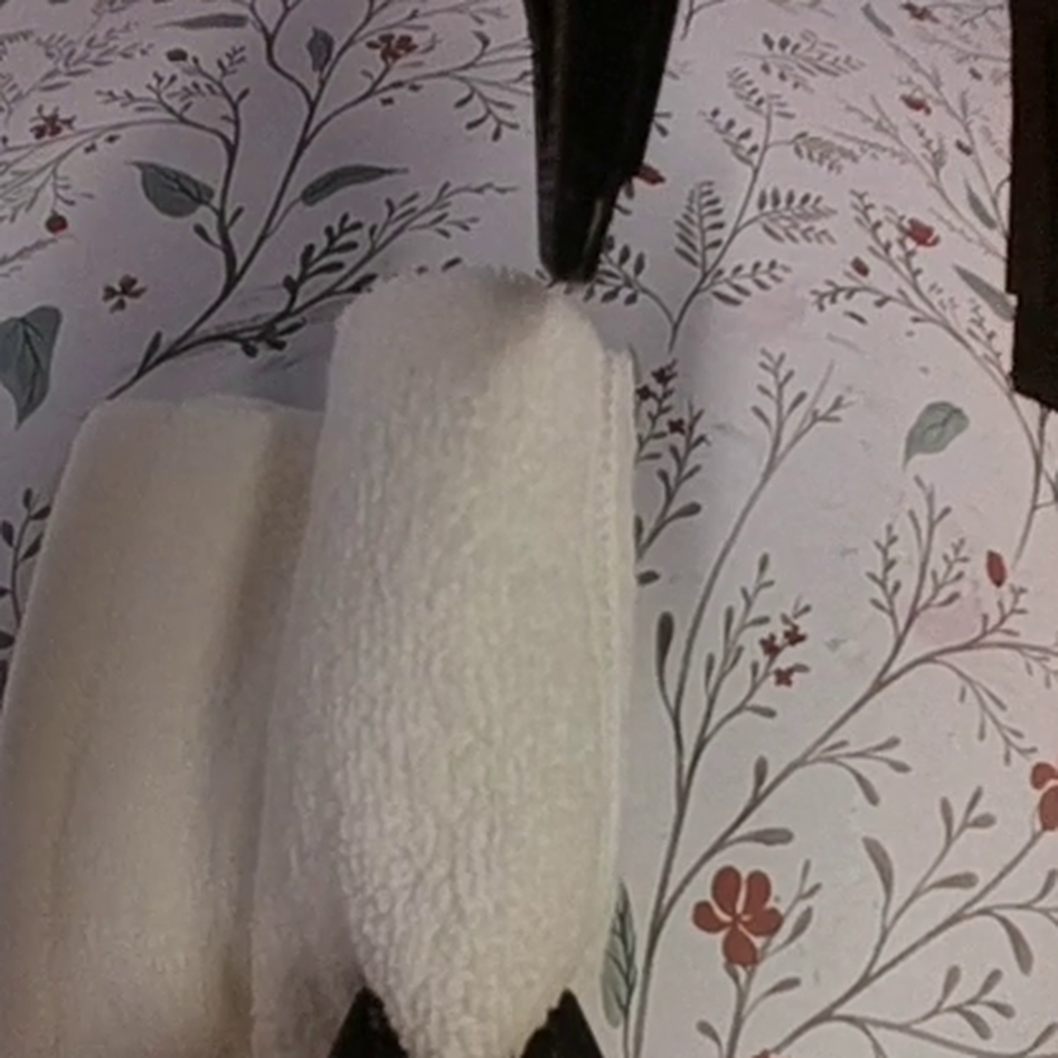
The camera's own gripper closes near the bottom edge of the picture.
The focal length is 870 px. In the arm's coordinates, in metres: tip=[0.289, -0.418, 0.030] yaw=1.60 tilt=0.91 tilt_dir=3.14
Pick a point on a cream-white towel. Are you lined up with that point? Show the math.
Cream-white towel: at (470, 678)
Spot straight below the gripper: (458, 1016)
Error right in the image: about 0.000 m
Error up in the image: about 0.035 m
Image right, in the arm's axes = (cos(yaw), sin(yaw)) = (cos(1.60), sin(1.60)) = (-0.029, 1.000)
Image up, in the arm's axes = (-sin(yaw), cos(yaw)) = (-1.000, -0.029)
Move = error right * image right + error up * image up = 0.000 * (-0.029, 1.000) + 0.035 * (-1.000, -0.029) = (-0.035, -0.001) m
Target = tip + move = (0.289, -0.418) + (-0.035, -0.001) = (0.254, -0.419) m
Length of the move = sqrt((-0.035)^2 + (-0.001)^2) = 0.035 m
Lined up (within 0.02 m)? 0.035 >= 0.02, so no
